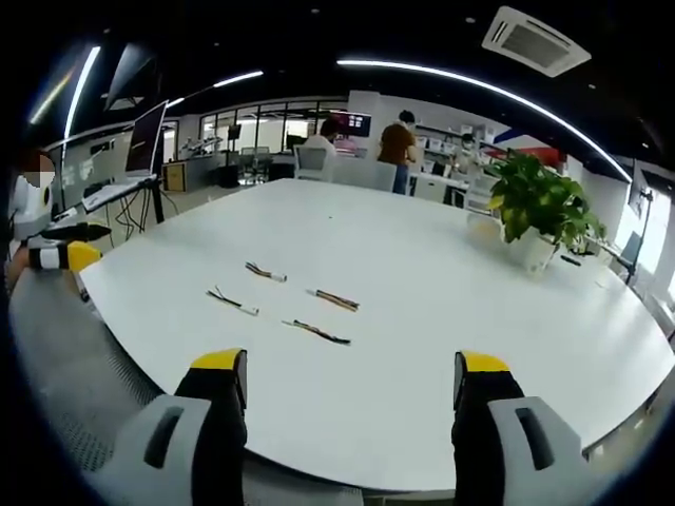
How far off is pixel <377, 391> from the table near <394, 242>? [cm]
39.6 centimetres

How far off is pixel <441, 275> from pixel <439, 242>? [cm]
18.9 centimetres

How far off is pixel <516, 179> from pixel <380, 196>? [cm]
66.2 centimetres

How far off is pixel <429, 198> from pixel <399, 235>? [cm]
259.4 centimetres

